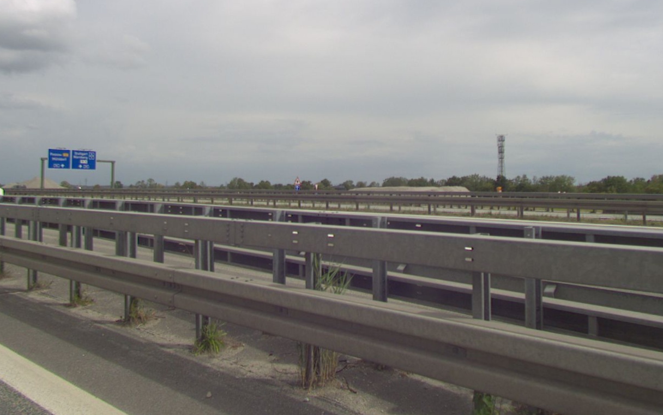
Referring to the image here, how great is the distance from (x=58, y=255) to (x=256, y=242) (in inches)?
174

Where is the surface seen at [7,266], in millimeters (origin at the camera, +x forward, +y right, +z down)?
(10163, -6051, 1059)

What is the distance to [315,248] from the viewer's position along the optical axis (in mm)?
12231

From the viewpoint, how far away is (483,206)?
68.0 ft

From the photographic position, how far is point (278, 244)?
13076 millimetres

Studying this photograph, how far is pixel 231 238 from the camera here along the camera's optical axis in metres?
14.8

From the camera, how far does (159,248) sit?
302 inches

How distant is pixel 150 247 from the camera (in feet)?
25.2

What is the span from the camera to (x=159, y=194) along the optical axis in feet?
125

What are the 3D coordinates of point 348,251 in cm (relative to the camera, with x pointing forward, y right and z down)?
(1161, 35, 90)

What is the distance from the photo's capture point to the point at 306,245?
12.7 metres

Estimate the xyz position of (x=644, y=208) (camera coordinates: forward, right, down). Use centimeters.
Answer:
(1698, 969, 3)

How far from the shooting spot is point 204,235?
1589 centimetres
